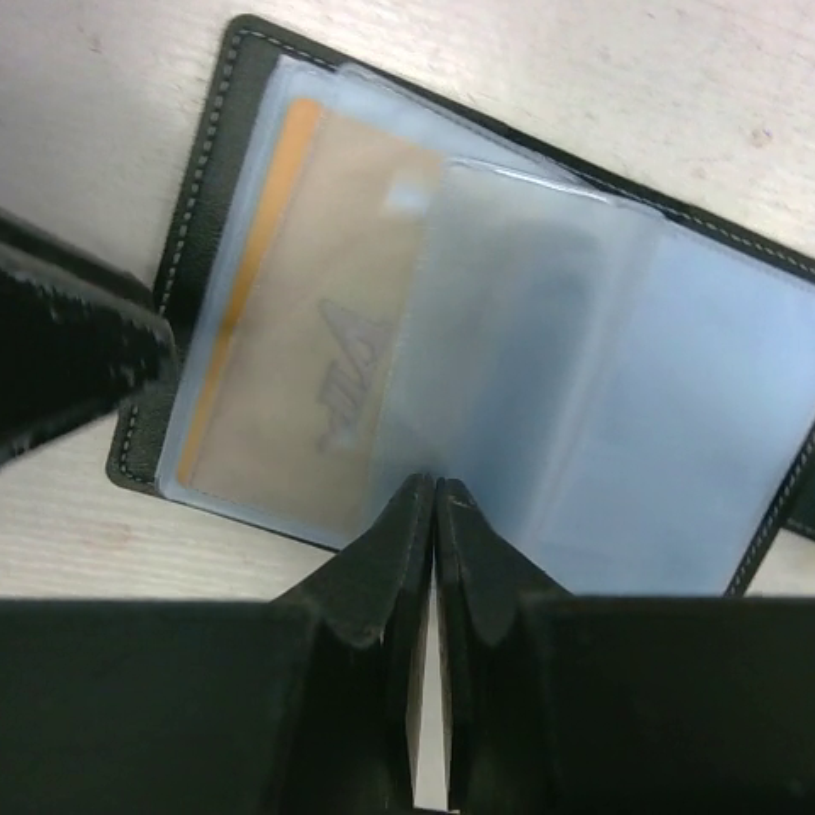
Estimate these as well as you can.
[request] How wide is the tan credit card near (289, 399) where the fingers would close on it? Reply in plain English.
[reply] Side to side, the width of the tan credit card near (289, 399) is about 3.6 centimeters.
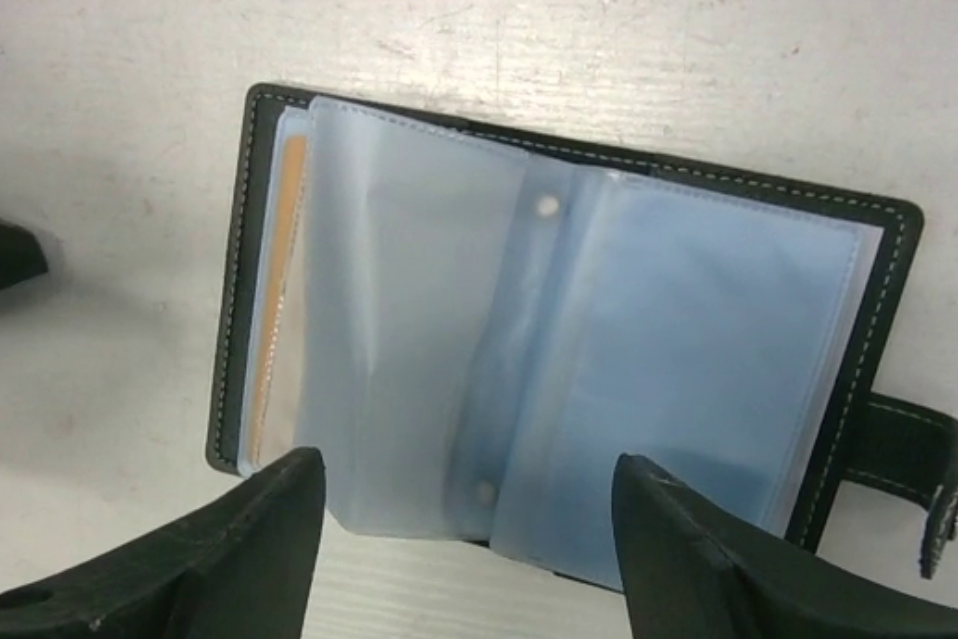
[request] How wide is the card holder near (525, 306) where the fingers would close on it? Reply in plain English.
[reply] Side to side, the width of the card holder near (525, 306) is about 10.0 centimeters.
